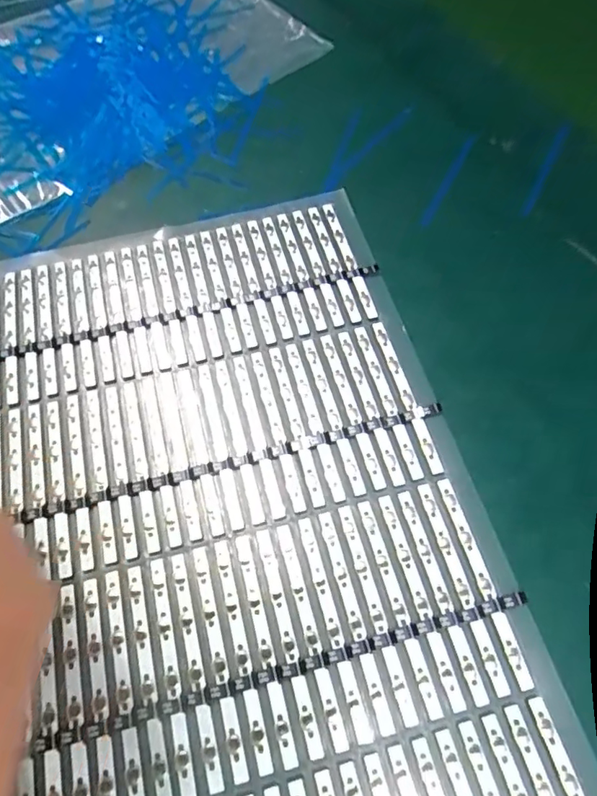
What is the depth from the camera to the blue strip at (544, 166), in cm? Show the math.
Edges: (568, 123), (523, 216)
Real size across the view ~ 4.4 cm
Size in the image = sqrt((568 - 523)**2 + (216 - 123)**2) = 103 px
Focal length ~ 530 px
Distance from the camera = focal length * real size / size in the image = 530 * 4.4 / 103 = 22.6 cm
